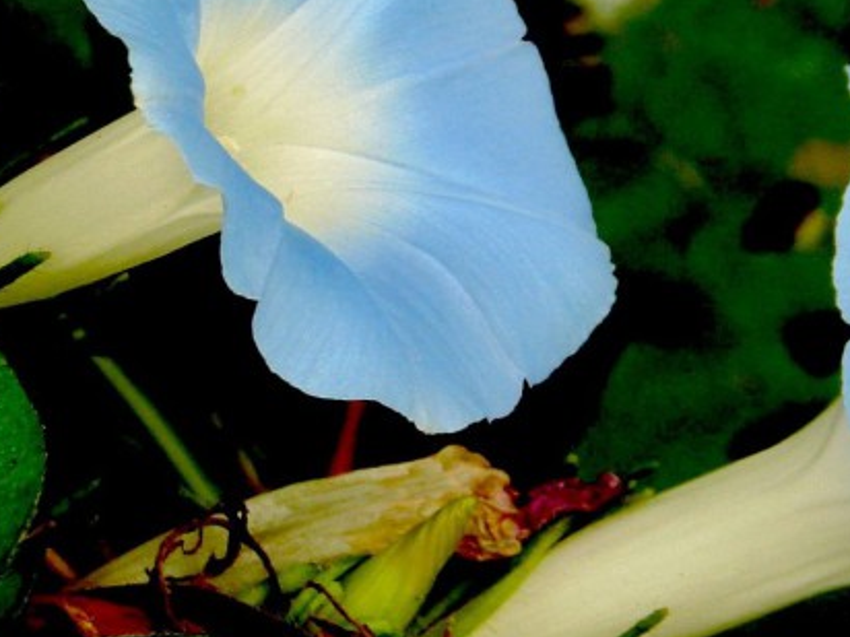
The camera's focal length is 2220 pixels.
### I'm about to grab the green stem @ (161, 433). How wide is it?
Maybe 0.2 centimeters.

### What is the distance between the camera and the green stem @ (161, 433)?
It's roughly 15.9 centimeters from the lens.

